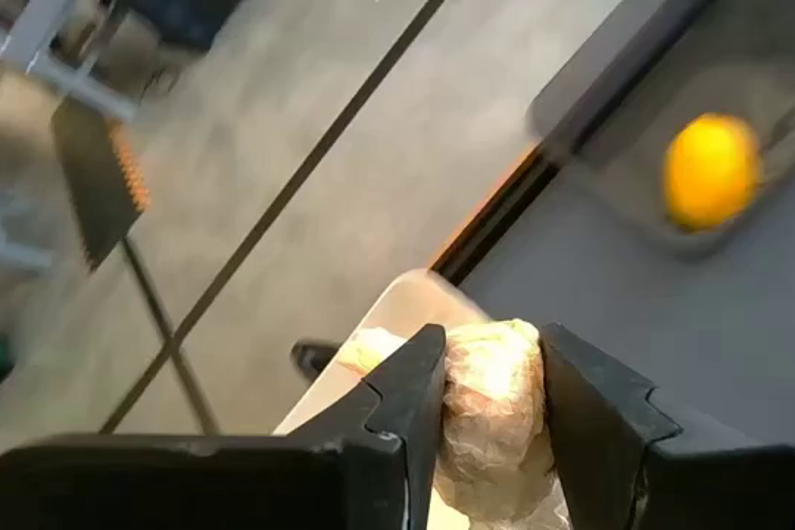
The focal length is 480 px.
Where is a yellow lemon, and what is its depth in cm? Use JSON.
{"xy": [711, 159], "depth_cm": 27.6}
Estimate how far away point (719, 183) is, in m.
0.275
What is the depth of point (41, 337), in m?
2.409
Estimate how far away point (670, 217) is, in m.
0.319
